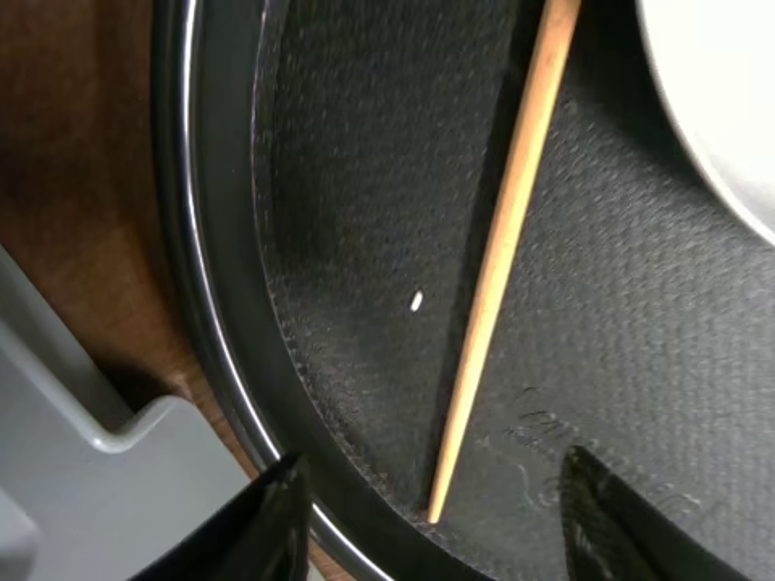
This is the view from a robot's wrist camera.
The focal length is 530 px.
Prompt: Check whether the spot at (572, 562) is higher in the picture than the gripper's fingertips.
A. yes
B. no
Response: B

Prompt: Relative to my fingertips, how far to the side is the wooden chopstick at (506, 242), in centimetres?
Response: 1.9 centimetres to the right

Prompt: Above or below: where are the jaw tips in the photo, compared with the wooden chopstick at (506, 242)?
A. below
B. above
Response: A

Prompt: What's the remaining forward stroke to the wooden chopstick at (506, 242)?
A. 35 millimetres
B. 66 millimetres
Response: B

